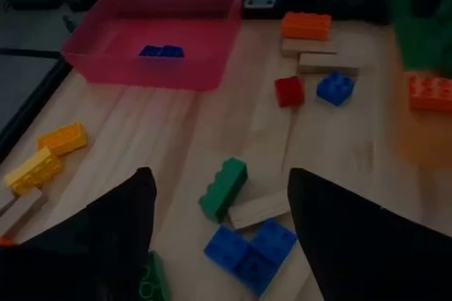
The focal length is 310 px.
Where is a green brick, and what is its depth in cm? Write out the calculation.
Position in the image: (217, 200)
Edge pixels: (207, 215), (241, 162)
Size in pixels = √((241 − 207)² + (215 − 162)²) = 63 px
True size ≈ 6.6 cm
Distance = focal length × true size / size in pixels = 310 × 6.6 / 63 = 32.5 cm
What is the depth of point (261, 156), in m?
0.365
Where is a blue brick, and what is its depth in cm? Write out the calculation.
Position in the image: (334, 87)
Edge pixels: (321, 80), (350, 95)
Size in pixels = √((350 − 321)² + (95 − 80)²) = 33 px
True size ≈ 3.9 cm
Distance = focal length × true size / size in pixels = 310 × 3.9 / 33 = 36.6 cm
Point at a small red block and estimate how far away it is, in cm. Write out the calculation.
Position in the image: (289, 89)
Edge pixels: (288, 78), (291, 106)
Size in pixels = √((291 − 288)² + (106 − 78)²) = 28 px
True size ≈ 3.7 cm
Distance = focal length × true size / size in pixels = 310 × 3.7 / 28 = 41.0 cm
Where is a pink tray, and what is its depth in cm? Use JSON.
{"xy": [183, 14], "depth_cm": 55.7}
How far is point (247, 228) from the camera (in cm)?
31.2
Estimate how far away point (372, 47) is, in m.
0.429
